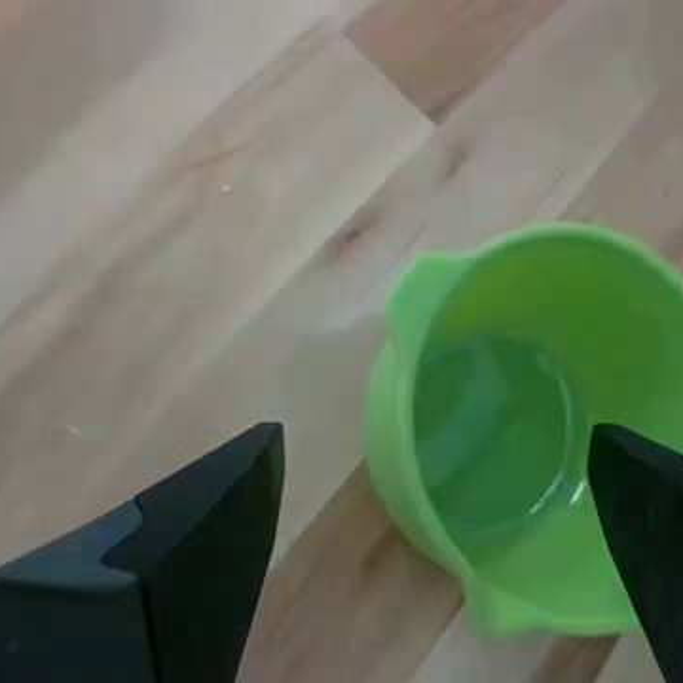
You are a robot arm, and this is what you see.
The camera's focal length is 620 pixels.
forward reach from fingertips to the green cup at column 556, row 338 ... 6 cm
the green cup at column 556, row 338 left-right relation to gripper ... right
